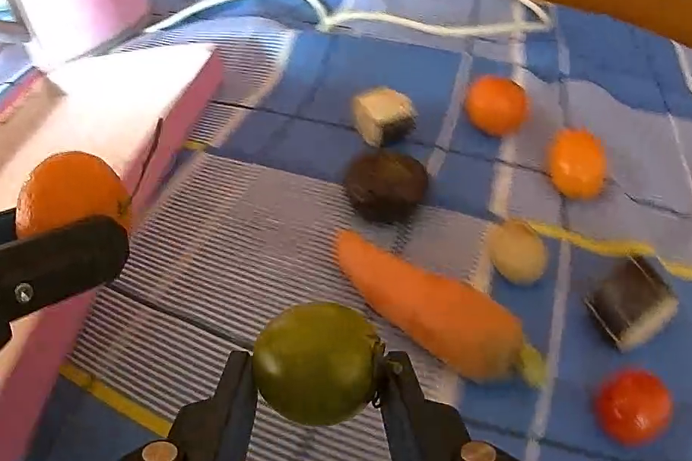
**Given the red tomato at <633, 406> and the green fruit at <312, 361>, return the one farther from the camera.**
The red tomato is deeper.

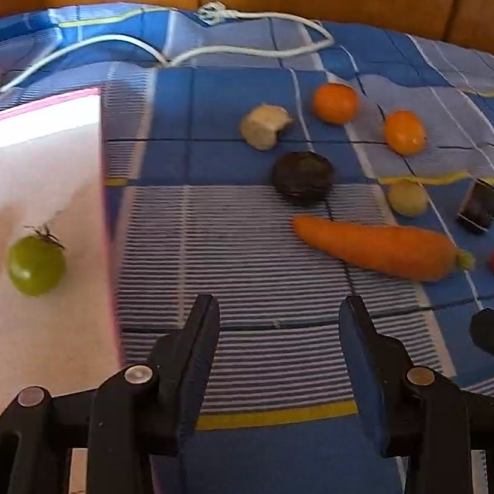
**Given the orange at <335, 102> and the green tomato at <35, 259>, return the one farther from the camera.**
The orange is deeper.

